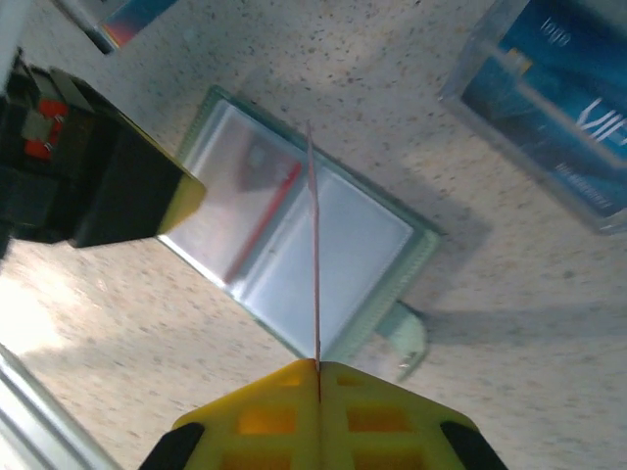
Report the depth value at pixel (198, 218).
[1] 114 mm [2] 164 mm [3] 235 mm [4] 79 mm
3
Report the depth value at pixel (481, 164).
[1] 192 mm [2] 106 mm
1
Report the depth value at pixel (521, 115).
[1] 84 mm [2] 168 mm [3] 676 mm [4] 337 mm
2
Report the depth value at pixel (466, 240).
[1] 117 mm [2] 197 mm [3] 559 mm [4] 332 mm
2
